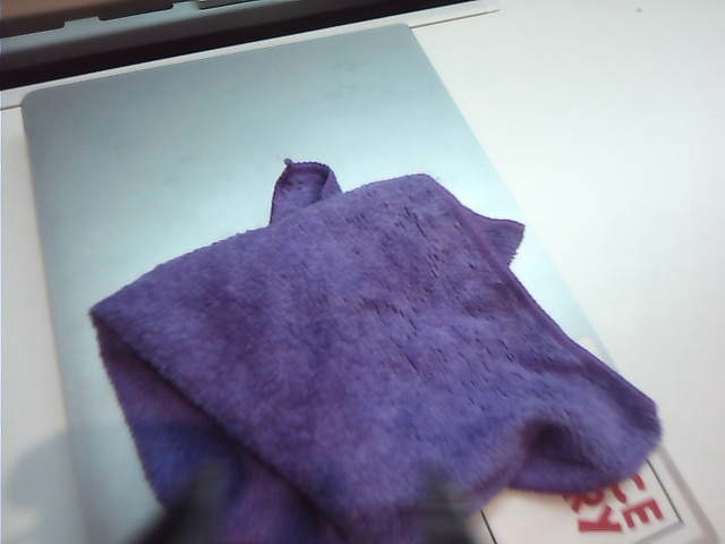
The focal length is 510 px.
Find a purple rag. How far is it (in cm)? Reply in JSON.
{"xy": [356, 345], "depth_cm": 19.4}
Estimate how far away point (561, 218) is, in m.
0.300
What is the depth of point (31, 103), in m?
0.275
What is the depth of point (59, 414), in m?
0.226
